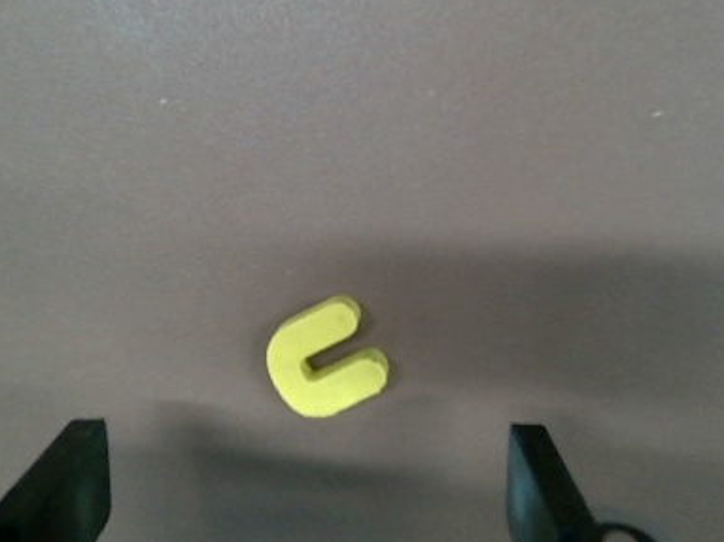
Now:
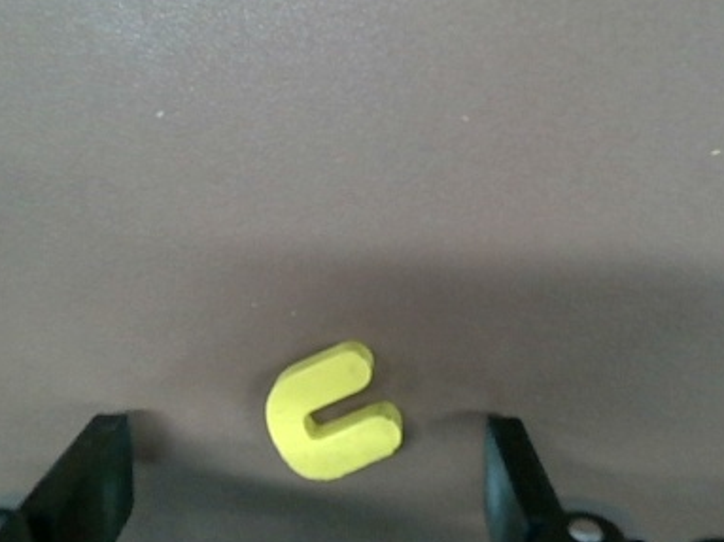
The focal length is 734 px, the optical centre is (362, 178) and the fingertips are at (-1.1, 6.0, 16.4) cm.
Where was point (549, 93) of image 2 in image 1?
[506, 67]
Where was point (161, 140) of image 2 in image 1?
[165, 124]
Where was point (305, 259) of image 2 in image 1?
[296, 225]
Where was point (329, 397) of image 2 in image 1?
[322, 344]
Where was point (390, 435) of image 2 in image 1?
[376, 375]
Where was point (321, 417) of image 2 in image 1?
[316, 363]
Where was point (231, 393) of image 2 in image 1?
[236, 346]
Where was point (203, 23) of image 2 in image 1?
[196, 19]
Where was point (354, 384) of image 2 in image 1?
[343, 331]
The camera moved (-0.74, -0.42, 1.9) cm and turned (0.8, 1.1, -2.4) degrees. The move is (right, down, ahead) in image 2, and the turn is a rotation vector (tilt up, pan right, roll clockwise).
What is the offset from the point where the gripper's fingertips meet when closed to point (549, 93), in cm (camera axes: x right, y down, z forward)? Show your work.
In image 1: (506, 67)
Lens distortion: small
Without the rotation = (506, 67) rotated by (-0.8, -1.1, 2.4) degrees = (495, 84)
Shift in x = 495 - 549 = -54 px
Pixels from centre = 495 - 362 = 133 px
Depth = (focal length · move right - pixels from centre · move ahead) / shift = (734 · (-0.74) - 133 · 1.9) / (-54) = (-543.16 - 252.7) / (-54) = -795.86 / (-54) = 14.7 cm
Right of the camera = (x - centre x) · depth / focal length = (549 - 362) · 14.7 / 734 = 3.7 cm
Down from the camera = (y - centre y) · depth / focal length = (93 - 178) · 14.7 / 734 = -1.7 cm
Offset = (right, down, depth) - fingertips = (3.7, -1.7, 14.7) - (-1.1, 6.0, 16.4) = (4.8, -7.7, -1.7) cm
Between the fingers? no
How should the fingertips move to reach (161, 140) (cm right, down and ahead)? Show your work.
In image 1: (165, 124)
Lens distortion: small
Without the rotation = (165, 124) rotated by (-0.8, -1.1, 2.4) degrees = (152, 126)
Shift in y = 126 - 140 = -14 px
Pixels from centre = 126 - 178 = -52 px
Depth = (focal length · move down - pixels from centre · move ahead) / shift = (734 · (-0.42) - (-52) · 1.9) / (-14) = (-308.28 - (-98.8)) / (-14) = -209.48 / (-14) = 15.0 cm
Right of the camera = (x - centre x) · depth / focal length = (161 - 362) · 15.0 / 734 = -4.1 cm
Down from the camera = (y - centre y) · depth / focal length = (140 - 178) · 15.0 / 734 = -0.8 cm
Offset = (right, down, depth) - fingertips = (-4.1, -0.8, 15.0) - (-1.1, 6.0, 16.4) = (-3.0, -6.8, -1.4) cm
Between the fingers? no
